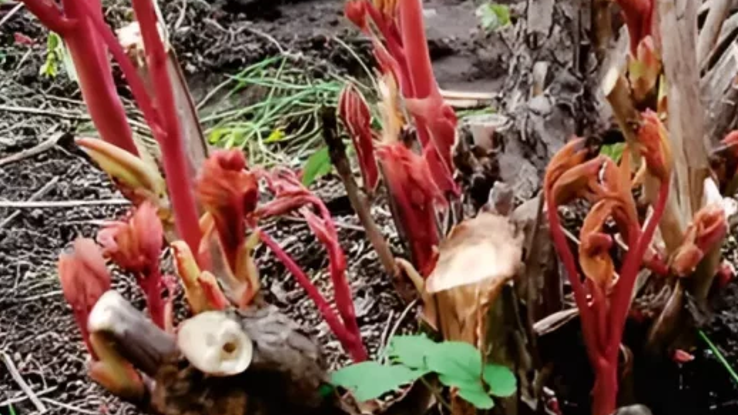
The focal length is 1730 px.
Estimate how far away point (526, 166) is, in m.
0.585
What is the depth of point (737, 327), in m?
0.629
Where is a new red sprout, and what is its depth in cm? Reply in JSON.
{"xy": [596, 246], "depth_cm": 50.4}
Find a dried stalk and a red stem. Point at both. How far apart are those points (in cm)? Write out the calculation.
Dried stalk: pixel (681, 94), depth ~ 57.1 cm
Red stem: pixel (339, 278), depth ~ 55.2 cm
Difference across the image ~ 12.5 cm
Depth difference = 57.1 - 55.2 = 1.9 cm
Total distance = sqrt(difference across the image**2 + depth difference**2) = sqrt(12.5**2 + 1.9**2) = 12.6 cm
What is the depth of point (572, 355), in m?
0.568
